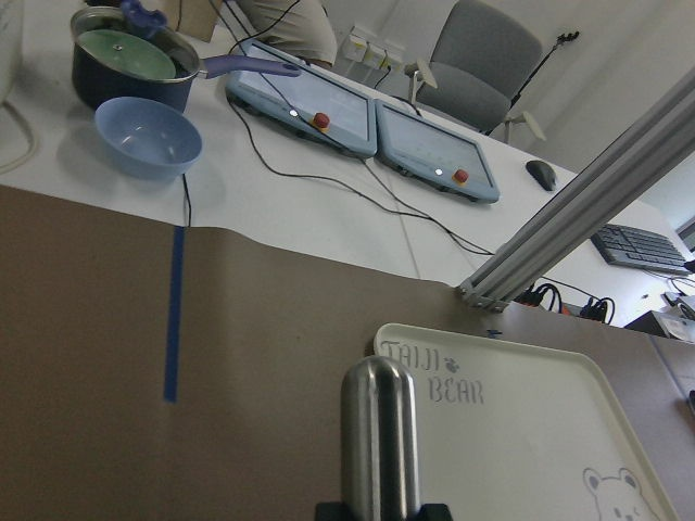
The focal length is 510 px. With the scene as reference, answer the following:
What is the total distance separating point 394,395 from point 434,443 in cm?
29.4

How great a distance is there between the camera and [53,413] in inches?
11.36

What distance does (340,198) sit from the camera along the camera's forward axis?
79.5cm

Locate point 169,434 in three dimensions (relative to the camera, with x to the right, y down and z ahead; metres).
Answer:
(-0.108, 0.104, 0.307)

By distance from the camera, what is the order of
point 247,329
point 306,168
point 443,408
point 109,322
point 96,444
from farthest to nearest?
1. point 306,168
2. point 443,408
3. point 247,329
4. point 109,322
5. point 96,444

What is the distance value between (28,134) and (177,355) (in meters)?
0.414

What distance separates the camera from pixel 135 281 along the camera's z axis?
0.331 metres

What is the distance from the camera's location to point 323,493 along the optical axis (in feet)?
1.068

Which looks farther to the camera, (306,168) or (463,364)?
(306,168)

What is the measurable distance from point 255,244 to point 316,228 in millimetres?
353

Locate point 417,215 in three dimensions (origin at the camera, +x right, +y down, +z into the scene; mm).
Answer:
(119, -82, 867)

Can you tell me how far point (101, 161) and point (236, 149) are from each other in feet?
0.661

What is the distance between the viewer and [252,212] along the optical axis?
0.694 meters

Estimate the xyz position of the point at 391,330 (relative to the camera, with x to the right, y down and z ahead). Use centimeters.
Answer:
(3.5, 5.5, 41.2)

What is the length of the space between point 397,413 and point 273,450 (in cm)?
21.9

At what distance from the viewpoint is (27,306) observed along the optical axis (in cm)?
30.1

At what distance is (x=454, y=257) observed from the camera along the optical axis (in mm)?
832

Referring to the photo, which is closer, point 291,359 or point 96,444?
point 96,444

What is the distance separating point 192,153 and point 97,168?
11.7cm

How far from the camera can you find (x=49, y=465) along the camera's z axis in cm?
27.9

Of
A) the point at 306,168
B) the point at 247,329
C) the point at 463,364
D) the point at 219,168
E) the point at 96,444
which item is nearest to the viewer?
the point at 96,444

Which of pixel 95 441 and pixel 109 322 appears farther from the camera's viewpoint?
pixel 109 322

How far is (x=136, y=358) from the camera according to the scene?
0.314m
